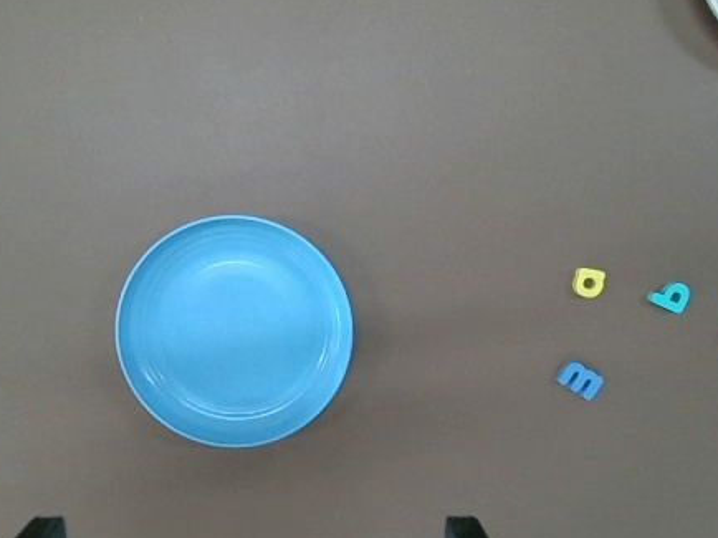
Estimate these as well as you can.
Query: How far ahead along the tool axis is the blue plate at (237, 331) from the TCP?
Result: approx. 39.1 cm
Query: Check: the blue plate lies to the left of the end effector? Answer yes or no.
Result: yes
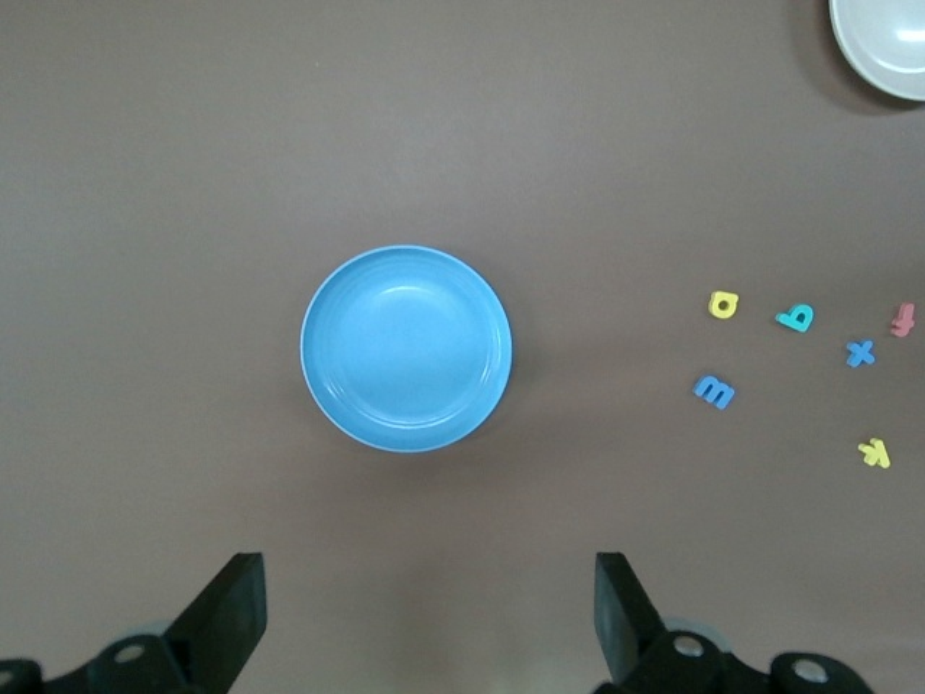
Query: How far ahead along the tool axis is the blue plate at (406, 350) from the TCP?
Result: approx. 38.3 cm
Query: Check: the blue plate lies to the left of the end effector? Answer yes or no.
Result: yes
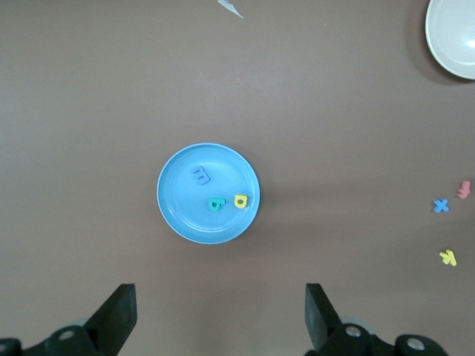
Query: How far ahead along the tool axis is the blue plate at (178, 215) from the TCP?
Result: approx. 40.5 cm
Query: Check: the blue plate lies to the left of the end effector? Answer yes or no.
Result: yes
